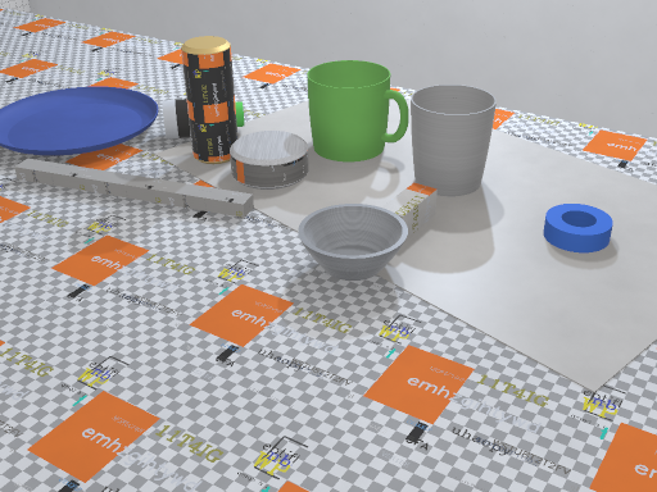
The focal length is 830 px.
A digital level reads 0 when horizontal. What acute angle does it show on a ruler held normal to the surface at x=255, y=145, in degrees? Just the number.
90
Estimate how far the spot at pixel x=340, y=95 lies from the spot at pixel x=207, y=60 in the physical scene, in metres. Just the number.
0.146
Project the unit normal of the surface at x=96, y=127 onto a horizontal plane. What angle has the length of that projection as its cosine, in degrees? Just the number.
90
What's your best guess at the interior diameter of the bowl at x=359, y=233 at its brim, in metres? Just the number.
0.088
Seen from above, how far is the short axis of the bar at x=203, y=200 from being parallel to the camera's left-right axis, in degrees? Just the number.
69
